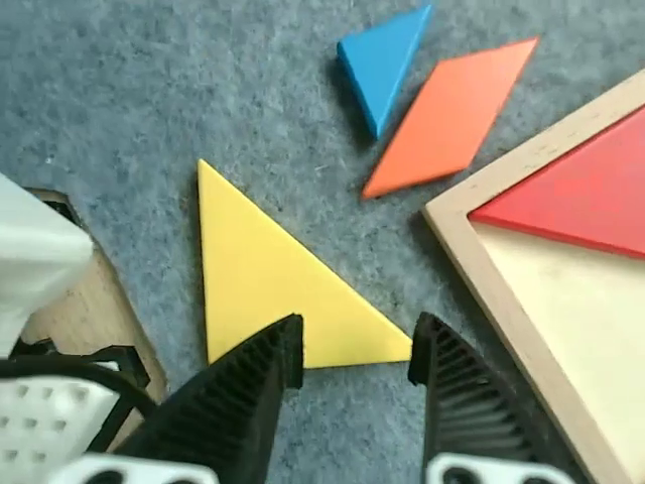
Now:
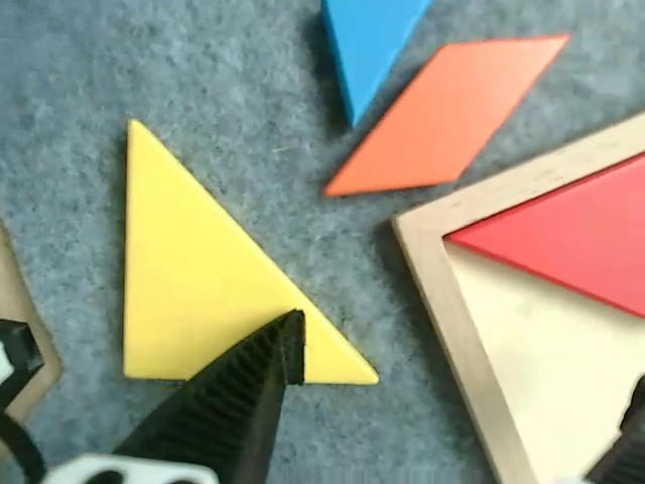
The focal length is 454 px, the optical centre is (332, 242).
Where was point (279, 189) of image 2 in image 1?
[325, 200]
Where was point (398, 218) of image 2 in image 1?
[426, 206]
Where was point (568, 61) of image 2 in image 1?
[543, 60]
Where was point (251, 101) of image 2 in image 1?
[293, 133]
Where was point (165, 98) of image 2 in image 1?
[226, 142]
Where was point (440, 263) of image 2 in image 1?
[470, 239]
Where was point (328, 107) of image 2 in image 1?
[354, 129]
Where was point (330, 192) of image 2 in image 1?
[366, 194]
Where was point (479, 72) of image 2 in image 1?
[471, 79]
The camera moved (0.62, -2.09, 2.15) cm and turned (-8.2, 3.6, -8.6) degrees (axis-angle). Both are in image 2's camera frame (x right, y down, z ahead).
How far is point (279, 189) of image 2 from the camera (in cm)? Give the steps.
Match in image 1: (325, 200)
Lens distortion: small
With the camera's turn undone = (325, 200) rotated by (8.2, -3.6, 8.6) degrees = (307, 130)
Parallax in y = 130 - 189 = -59 px
Pixels from centre = 130 - 242 = -112 px
Depth = (focal length * move down - pixels from centre * move ahead) / parallax = (454 * (-2.09) - (-112) * 2.15) / (-59) = (-948.86 - (-240.8)) / (-59) = -708.06 / (-59) = 12.0 cm
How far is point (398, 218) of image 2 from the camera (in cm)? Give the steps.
Match in image 1: (426, 206)
Lens distortion: small
With the camera's turn undone = (426, 206) rotated by (8.2, -3.6, 8.6) degrees = (407, 153)
Parallax in y = 153 - 218 = -65 px
Pixels from centre = 153 - 242 = -89 px
Depth = (focal length * move down - pixels from centre * move ahead) / parallax = (454 * (-2.09) - (-89) * 2.15) / (-65) = (-948.86 - (-191.35)) / (-65) = -757.51 / (-65) = 11.7 cm
